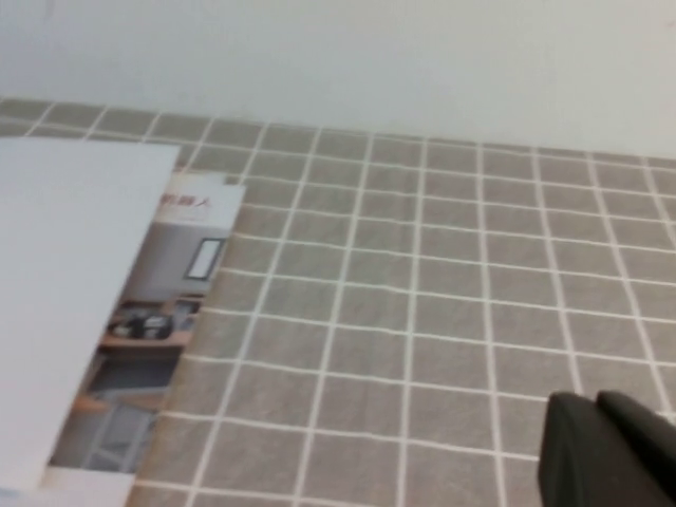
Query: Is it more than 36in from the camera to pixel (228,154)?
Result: no
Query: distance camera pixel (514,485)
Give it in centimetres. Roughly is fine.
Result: about 32cm
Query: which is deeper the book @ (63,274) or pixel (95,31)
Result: pixel (95,31)
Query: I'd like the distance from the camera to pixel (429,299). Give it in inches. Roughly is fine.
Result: about 17in
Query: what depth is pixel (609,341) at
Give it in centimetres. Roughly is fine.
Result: about 41cm
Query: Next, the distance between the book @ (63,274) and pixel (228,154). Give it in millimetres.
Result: about 204mm
